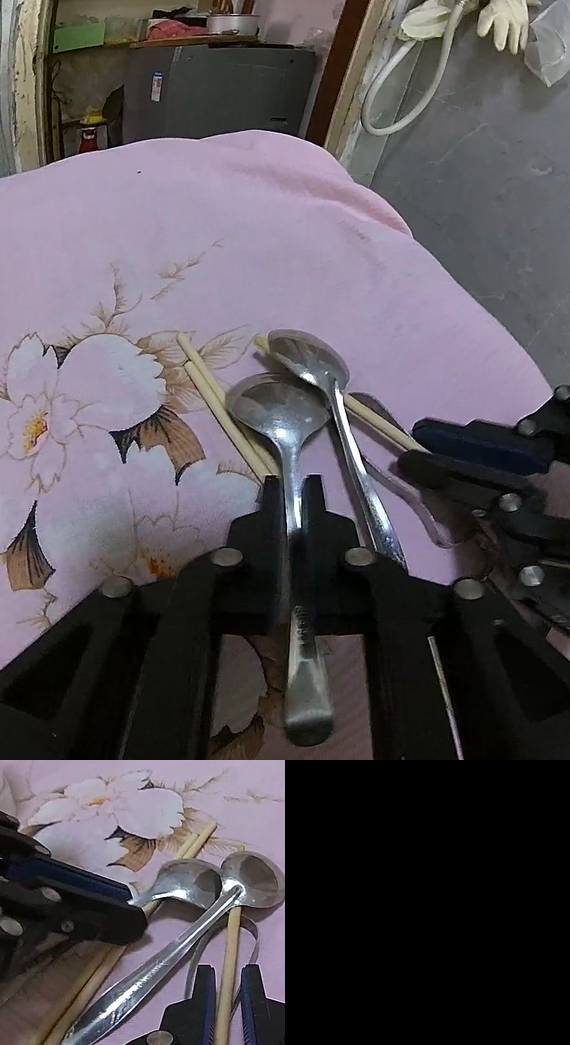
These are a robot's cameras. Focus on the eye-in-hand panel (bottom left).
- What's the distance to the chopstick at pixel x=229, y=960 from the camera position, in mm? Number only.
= 131
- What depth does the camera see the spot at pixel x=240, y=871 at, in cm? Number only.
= 16.0
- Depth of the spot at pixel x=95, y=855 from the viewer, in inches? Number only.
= 7.4
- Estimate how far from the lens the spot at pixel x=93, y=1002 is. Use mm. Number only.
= 134
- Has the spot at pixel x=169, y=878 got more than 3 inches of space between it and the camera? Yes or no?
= Yes
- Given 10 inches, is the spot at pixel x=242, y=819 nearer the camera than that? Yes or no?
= Yes
